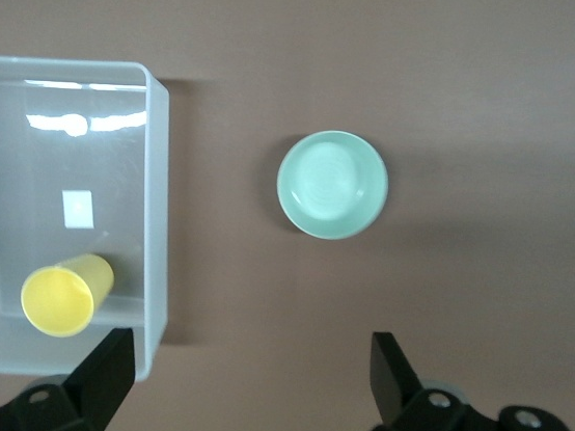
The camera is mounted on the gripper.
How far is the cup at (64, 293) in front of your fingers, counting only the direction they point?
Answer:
29.6 centimeters from the fingertips.
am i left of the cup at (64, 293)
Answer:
nope
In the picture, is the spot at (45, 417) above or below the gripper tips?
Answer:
The spot at (45, 417) appears below the gripper tips in the picture.
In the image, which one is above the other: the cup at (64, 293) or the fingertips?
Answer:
The cup at (64, 293) appears above the fingertips in the image.
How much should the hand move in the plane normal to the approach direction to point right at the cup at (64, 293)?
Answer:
It's 24.0 centimeters left and 7.1 centimeters down.
